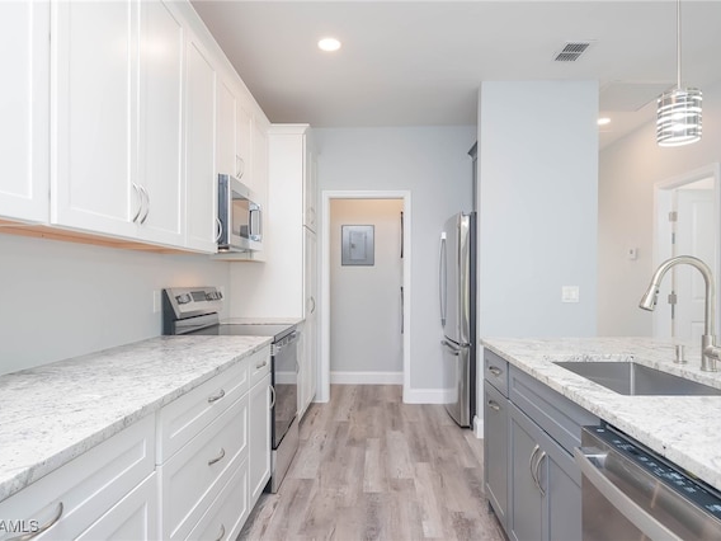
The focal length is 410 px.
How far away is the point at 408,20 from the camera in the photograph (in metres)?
2.39

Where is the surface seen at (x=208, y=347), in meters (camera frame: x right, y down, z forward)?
(-0.70, 0.36, 1.89)

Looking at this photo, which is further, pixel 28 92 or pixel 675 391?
pixel 675 391

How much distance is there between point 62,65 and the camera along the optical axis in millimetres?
1144

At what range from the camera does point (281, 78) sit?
310 centimetres

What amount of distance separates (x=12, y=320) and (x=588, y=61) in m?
3.55

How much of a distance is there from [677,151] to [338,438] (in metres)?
3.88

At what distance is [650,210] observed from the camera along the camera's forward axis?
4.11 meters

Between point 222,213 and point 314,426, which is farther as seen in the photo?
point 314,426

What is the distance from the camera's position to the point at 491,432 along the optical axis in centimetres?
204

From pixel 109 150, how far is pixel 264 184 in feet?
6.26

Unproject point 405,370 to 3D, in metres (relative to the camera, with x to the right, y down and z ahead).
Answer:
(0.45, 1.00, 4.11)

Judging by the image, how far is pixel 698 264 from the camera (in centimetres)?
139

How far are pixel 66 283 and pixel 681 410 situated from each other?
203cm

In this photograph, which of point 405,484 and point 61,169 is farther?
point 405,484

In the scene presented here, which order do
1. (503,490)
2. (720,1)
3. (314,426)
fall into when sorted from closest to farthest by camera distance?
(503,490)
(720,1)
(314,426)

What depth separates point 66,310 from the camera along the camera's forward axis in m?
1.59

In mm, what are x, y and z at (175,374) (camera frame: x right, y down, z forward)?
(-617, 345, 1362)

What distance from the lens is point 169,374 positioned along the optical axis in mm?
1361

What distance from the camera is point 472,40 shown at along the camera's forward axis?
2599 mm

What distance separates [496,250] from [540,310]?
1.87 feet

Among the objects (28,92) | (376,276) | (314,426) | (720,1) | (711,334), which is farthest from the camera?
(376,276)

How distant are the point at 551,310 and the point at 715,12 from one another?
2.04 meters
